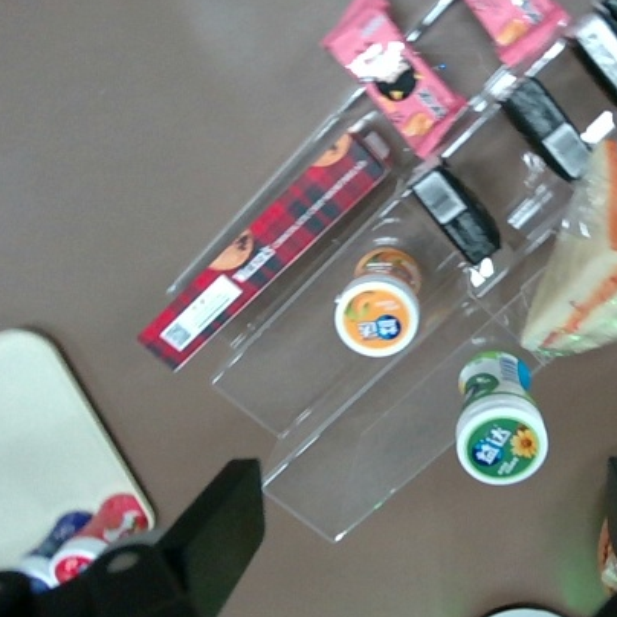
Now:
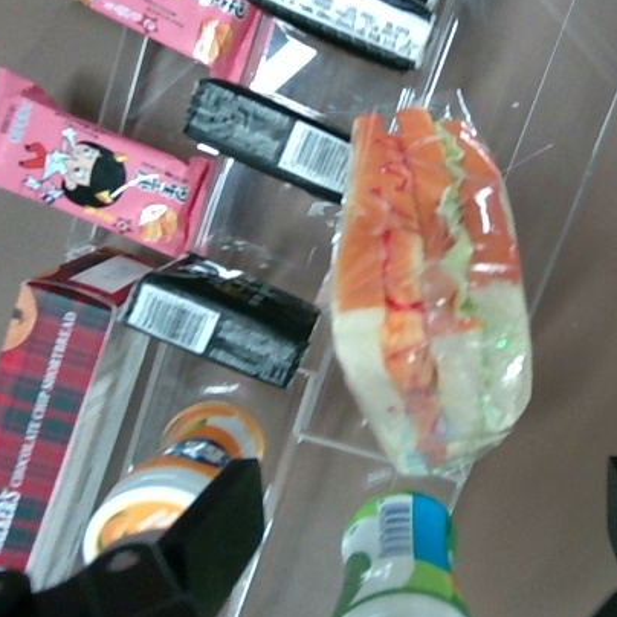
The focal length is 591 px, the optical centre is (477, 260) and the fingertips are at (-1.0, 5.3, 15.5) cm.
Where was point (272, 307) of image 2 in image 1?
[485, 215]
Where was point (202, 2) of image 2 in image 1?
[515, 5]
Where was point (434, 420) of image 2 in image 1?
[580, 318]
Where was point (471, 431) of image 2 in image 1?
[590, 333]
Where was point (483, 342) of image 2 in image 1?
out of view
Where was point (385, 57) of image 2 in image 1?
out of view
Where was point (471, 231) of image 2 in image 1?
out of view
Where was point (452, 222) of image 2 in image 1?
out of view
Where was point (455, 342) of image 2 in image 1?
out of view
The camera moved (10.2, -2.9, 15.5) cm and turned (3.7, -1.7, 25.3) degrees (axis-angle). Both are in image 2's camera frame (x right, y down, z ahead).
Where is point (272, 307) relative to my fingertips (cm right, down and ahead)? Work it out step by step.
Match in image 1: (485, 215)
Lens distortion: small
Without the rotation = (485, 215) rotated by (-3.7, 1.7, -25.3) degrees = (490, 249)
Shift in x = 490 - 272 = 218 px
Pixels from centre = 490 - 477 = 13 px
Depth = (focal length * move right - pixels from centre * move ahead) / shift = (591 * 10.2 - 13 * 15.5) / 218 = (6028.2 - 201.5) / 218 = 5826.7 / 218 = 26.7 cm
Right of the camera = (x - centre x) * depth / focal length = (272 - 477) * 26.7 / 591 = -9.3 cm
Down from the camera = (y - centre y) * depth / focal length = (307 - 260) * 26.7 / 591 = 2.1 cm
From the fingertips = (right, down, depth) - fingertips = (-9.3, 2.1, 26.7) - (-1.0, 5.3, 15.5) = (-8.3, -3.2, 11.2) cm
Would the fingertips close on that exact spot? no
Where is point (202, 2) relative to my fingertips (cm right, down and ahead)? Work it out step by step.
Match in image 1: (515, 5)
Lens distortion: small
Without the rotation = (515, 5) rotated by (-3.7, 1.7, -25.3) degrees = (429, 52)
Shift in x = 429 - 202 = 227 px
Pixels from centre = 429 - 477 = -48 px
Depth = (focal length * move right - pixels from centre * move ahead) / shift = (591 * 10.2 - (-48) * 15.5) / 227 = (6028.2 - (-744)) / 227 = 6772.2 / 227 = 29.8 cm
Right of the camera ~ -14.0 cm
Down from the camera ~ -13.2 cm
From the fingertips = (right, down, depth) - fingertips = (-14.0, -13.2, 29.8) - (-1.0, 5.3, 15.5) = (-13.0, -18.5, 14.3) cm
Would the fingertips close on that exact spot? no
